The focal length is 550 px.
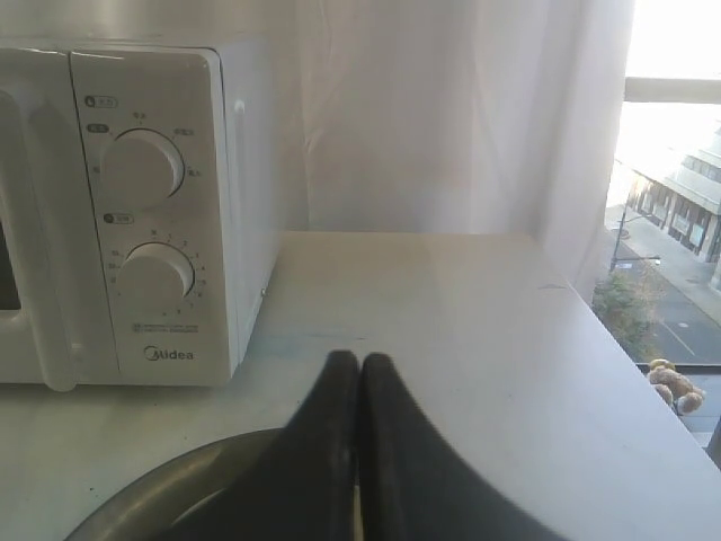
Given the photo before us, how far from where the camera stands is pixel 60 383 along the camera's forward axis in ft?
1.277

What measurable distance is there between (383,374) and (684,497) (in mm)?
336

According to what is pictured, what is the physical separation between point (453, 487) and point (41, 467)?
0.386 metres

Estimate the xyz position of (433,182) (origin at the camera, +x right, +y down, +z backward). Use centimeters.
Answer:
(10.0, -8.7, -75.1)

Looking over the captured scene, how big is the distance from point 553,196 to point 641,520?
1.607 feet

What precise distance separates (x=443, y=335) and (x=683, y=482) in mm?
218

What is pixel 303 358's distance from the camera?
1.584 ft

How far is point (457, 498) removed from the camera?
68 millimetres

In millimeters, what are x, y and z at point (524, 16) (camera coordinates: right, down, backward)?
(196, -273, -665)

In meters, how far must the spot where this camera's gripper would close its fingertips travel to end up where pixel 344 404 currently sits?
0.028

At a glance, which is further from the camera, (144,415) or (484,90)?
(484,90)

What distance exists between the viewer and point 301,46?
2.223 feet

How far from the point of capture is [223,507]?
2.50 inches

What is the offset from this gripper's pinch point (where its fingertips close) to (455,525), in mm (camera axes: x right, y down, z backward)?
(11, -1, 59)

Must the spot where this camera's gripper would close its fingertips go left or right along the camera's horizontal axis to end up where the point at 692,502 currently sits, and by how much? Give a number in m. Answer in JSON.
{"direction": "right", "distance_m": 0.204}

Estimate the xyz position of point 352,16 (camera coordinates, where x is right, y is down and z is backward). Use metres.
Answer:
(-0.008, -0.274, -0.665)

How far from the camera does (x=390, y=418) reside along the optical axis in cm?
8.8

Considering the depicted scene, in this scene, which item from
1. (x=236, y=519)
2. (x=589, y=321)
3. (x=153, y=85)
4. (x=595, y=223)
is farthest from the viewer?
(x=595, y=223)

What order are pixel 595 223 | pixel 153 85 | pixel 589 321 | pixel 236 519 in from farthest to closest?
1. pixel 595 223
2. pixel 589 321
3. pixel 153 85
4. pixel 236 519

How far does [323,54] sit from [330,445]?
65.8 cm

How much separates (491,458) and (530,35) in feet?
1.673

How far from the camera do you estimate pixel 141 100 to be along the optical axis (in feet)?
1.040

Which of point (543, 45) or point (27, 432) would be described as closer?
point (27, 432)

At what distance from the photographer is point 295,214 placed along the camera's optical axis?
2.531 ft

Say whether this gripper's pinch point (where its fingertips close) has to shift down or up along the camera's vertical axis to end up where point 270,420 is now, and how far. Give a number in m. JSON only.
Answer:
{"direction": "down", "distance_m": 0.096}

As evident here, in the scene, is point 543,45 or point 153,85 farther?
point 543,45

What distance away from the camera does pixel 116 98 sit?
316 mm
